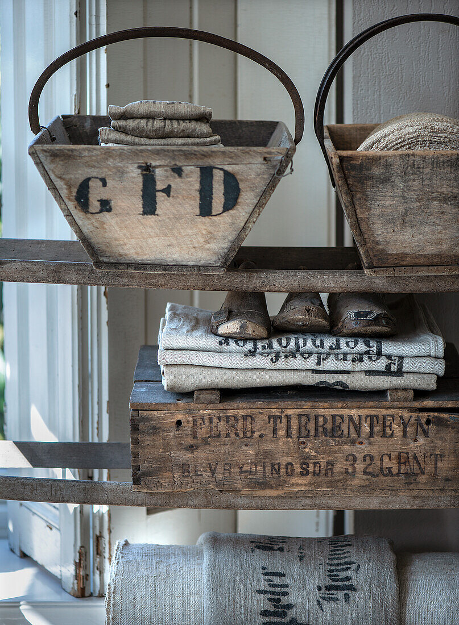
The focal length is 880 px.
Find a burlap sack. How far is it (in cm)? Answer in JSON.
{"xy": [300, 361], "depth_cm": 122.0}
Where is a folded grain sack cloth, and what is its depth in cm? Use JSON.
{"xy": [300, 355], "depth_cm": 122.4}
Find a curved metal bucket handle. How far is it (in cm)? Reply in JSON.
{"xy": [165, 33], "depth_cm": 121.0}
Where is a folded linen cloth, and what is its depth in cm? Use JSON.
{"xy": [302, 342], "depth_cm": 122.9}
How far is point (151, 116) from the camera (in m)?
1.184
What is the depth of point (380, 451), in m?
1.210
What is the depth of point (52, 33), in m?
1.533
